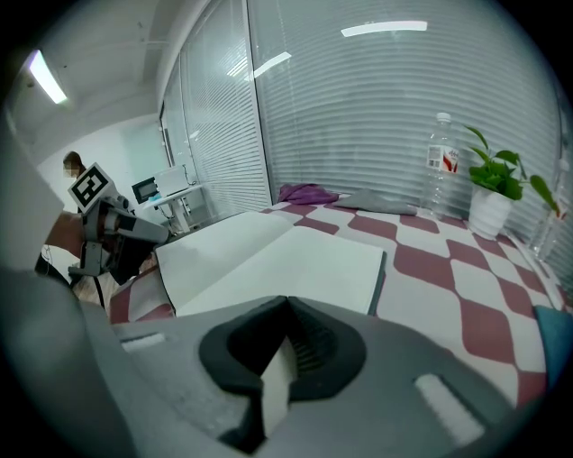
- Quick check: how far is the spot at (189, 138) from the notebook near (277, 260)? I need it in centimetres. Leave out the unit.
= 159.7
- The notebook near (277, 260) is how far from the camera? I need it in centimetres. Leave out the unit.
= 16.9
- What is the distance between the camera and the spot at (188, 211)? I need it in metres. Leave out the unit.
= 2.386
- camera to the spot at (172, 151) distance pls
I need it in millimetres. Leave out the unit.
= 1638
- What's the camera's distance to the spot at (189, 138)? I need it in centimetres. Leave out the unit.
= 103.9
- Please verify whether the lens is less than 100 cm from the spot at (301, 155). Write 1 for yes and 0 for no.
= 1
